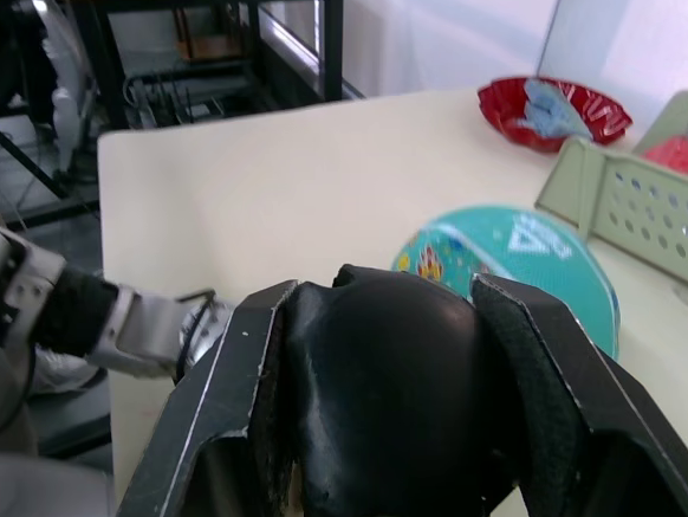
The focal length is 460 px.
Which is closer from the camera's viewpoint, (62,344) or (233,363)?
(233,363)

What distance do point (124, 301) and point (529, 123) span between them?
24.32 inches

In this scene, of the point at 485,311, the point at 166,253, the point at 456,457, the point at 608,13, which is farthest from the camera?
the point at 608,13

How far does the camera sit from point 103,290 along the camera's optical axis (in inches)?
12.61

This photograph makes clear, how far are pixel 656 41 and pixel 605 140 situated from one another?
0.756 ft

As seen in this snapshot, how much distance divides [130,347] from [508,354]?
307 millimetres

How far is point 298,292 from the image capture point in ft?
0.276

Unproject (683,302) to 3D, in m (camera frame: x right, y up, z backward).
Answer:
(0.347, -0.045, -0.462)

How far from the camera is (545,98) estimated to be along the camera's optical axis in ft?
2.422

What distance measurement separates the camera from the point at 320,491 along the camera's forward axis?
63mm

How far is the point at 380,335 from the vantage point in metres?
0.072

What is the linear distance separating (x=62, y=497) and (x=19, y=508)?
0.123 feet

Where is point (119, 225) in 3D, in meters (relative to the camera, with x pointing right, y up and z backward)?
(-0.271, 0.040, -0.553)

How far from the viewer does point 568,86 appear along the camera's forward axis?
767 millimetres

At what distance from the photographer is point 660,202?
0.452 m

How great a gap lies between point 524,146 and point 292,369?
0.708 meters

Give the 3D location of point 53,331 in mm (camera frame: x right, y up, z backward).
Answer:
(-193, -49, -301)

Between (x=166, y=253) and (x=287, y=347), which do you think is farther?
(x=166, y=253)

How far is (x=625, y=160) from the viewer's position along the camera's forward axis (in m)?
0.463

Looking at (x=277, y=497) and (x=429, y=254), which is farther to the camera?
(x=429, y=254)

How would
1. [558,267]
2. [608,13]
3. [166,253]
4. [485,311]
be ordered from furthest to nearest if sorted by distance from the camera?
[608,13]
[166,253]
[558,267]
[485,311]

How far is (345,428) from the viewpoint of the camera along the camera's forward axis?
0.214 ft

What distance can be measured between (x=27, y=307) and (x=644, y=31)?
3.014ft
